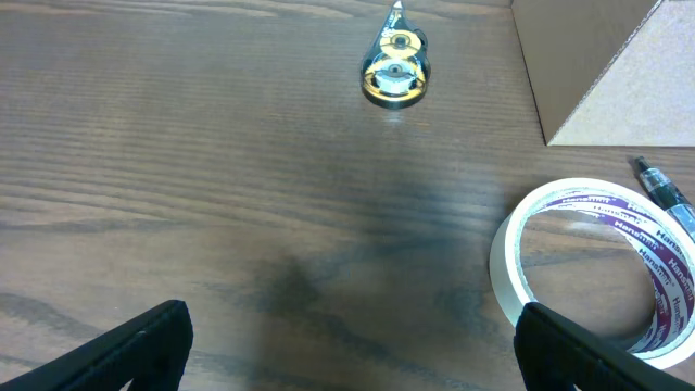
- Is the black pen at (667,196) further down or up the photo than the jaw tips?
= up
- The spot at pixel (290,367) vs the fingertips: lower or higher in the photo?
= lower
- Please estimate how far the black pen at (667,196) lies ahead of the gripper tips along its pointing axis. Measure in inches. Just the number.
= 4.1
